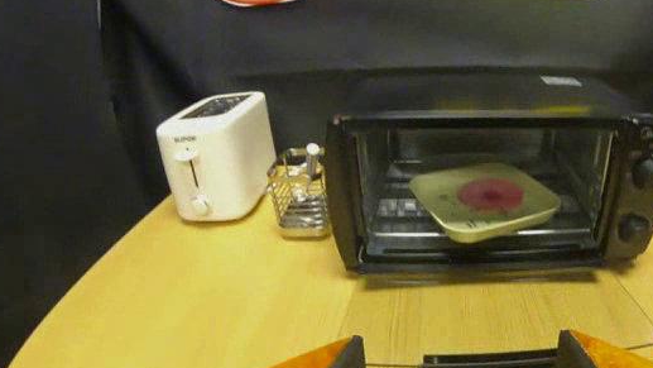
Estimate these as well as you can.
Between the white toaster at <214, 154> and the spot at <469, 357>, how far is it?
39.7cm.

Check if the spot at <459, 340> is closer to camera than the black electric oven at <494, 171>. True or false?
True.

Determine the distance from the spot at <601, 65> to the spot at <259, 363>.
72.7cm.

